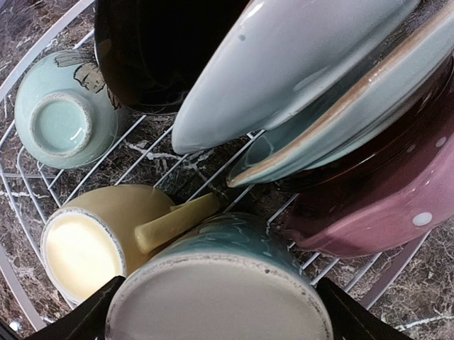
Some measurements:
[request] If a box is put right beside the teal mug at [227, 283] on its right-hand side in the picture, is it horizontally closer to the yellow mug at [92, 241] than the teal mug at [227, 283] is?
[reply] no
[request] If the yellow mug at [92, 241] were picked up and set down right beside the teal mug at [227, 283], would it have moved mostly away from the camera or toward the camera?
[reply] toward the camera
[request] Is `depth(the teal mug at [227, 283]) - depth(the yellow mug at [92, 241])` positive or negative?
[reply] negative
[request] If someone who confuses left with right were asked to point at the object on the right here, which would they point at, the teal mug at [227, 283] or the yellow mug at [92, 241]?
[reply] the yellow mug
